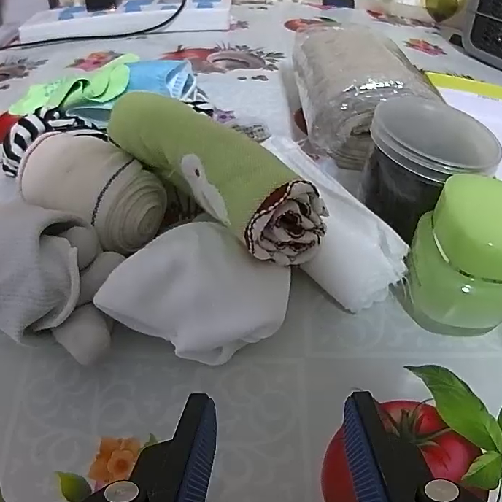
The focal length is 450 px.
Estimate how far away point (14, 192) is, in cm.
24.3
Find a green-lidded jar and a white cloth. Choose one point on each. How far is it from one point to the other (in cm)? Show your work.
Green-lidded jar: at (478, 250), depth ≈ 15.9 cm
White cloth: at (194, 290), depth ≈ 16.2 cm
Difference in the image plane ≈ 10.8 cm
Depth difference = 16.2 − 15.9 = 0.3 cm
Distance = √(difference in the image plane² + depth difference²) = √(10.8² + 0.3²) = 10.8 cm
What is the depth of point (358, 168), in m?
0.274
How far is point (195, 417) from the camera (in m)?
0.105
